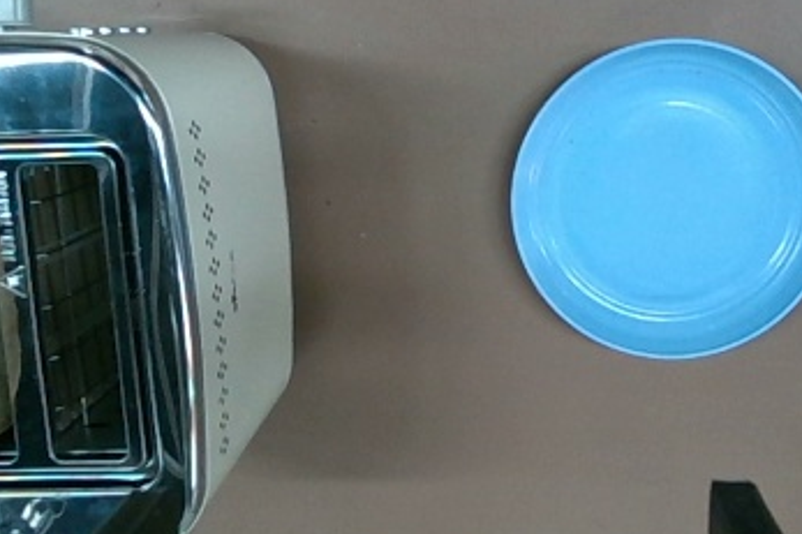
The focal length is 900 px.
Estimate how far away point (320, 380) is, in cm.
58.8
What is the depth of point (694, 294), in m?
0.565
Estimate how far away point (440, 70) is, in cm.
55.4
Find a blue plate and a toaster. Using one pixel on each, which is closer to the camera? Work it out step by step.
Blue plate: pixel (676, 169), depth: about 55.5 cm
Toaster: pixel (116, 156), depth: about 38.3 cm
Comparison: 38.3 < 55.5
Closer: toaster
